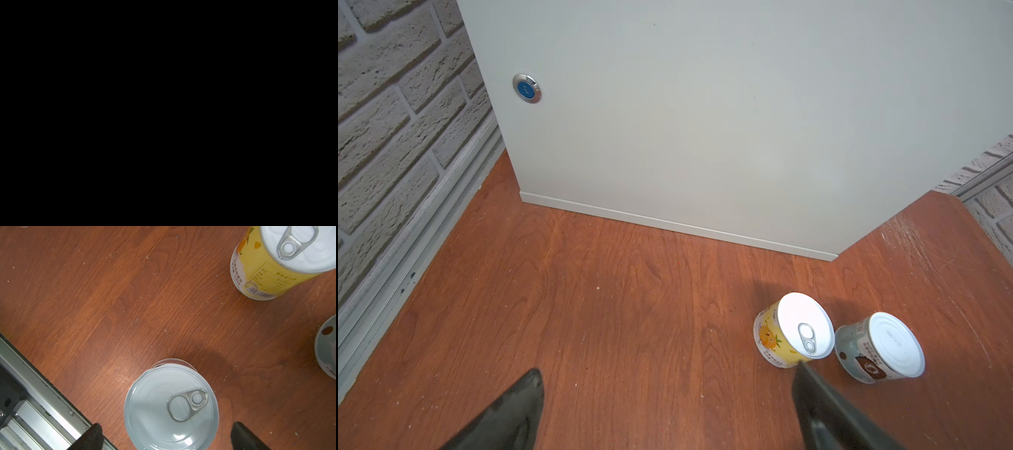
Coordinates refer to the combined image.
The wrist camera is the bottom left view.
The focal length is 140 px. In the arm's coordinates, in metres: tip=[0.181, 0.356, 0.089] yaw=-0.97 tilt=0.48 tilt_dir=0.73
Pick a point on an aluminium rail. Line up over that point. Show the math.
Aluminium rail: at (43, 392)
Going straight down, the gripper lands at: (166, 416)
Gap right in the picture ≈ -0.165 m
Gap up in the picture ≈ -0.002 m
Picture right, in the arm's axes = (cos(yaw), sin(yaw)) = (cos(-0.97), sin(-0.97)) = (0.565, -0.825)
Picture up, in the arm's axes = (-sin(yaw), cos(yaw)) = (0.825, 0.565)
Move = gap right * picture right + gap up * picture up = -0.165 * (0.565, -0.825) + (-0.002) * (0.825, 0.565) = (-0.095, 0.135) m
New position = tip + move = (0.181, 0.356) + (-0.095, 0.135) = (0.086, 0.491) m
Distance to move = sqrt((-0.095)^2 + 0.135^2) = 0.165 m
Lined up to begin with (within 0.02 m)? 0.165 >= 0.02, so no
